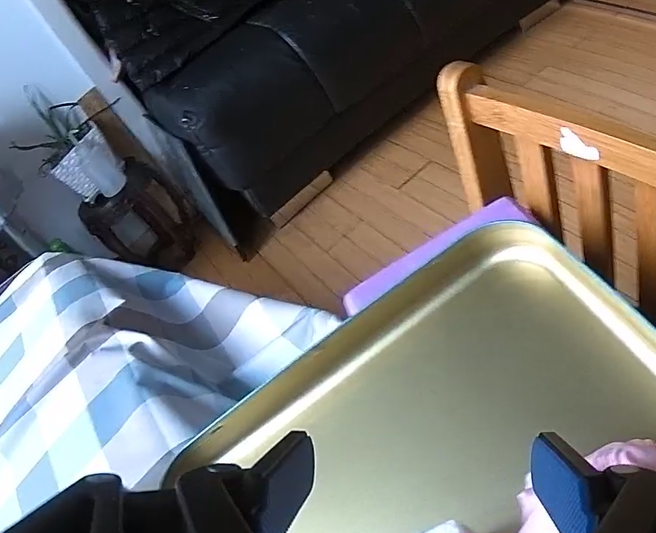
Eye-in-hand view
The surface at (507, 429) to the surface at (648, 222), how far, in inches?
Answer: 5.8 in.
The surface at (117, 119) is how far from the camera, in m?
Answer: 1.166 m.
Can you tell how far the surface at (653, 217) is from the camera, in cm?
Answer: 28.0 cm.
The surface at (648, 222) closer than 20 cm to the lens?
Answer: No.
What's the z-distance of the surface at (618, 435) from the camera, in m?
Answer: 0.239 m.
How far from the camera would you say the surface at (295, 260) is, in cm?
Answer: 107.5 cm.
